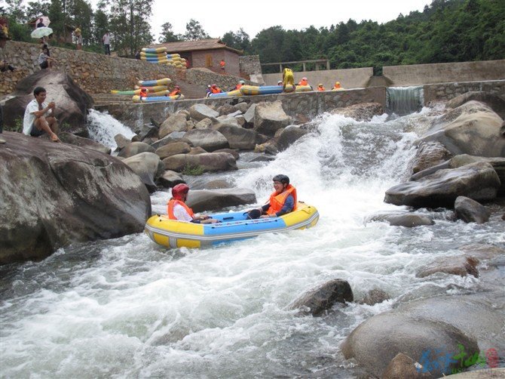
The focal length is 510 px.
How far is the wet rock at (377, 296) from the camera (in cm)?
475.4
